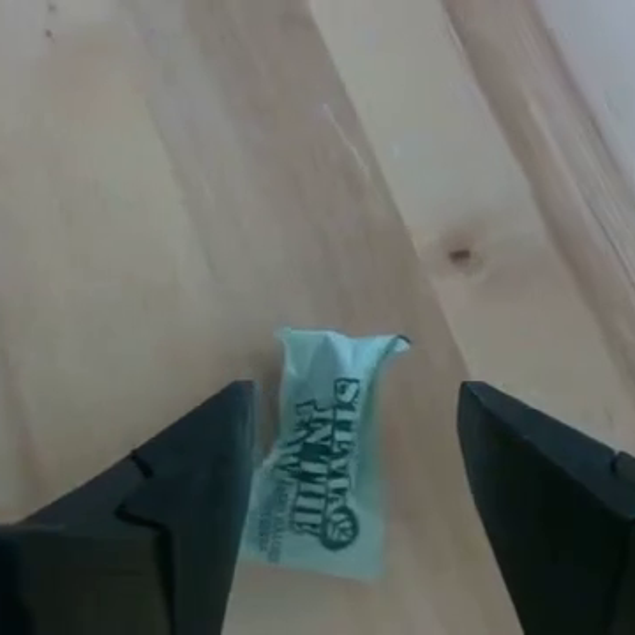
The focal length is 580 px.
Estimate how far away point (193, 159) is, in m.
0.13
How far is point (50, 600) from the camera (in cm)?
3.9
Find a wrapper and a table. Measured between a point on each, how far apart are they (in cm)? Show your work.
Wrapper: pixel (323, 448), depth: about 11.3 cm
Table: pixel (20, 210), depth: about 12.4 cm
Difference in the image plane: about 8.2 cm
Depth difference = 12.4 - 11.3 = 1.1 cm
Straight-line distance = sqrt(difference in the image plane^2 + depth difference^2) = sqrt(8.2^2 + 1.1^2) = 8.3 cm
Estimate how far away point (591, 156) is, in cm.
13.9
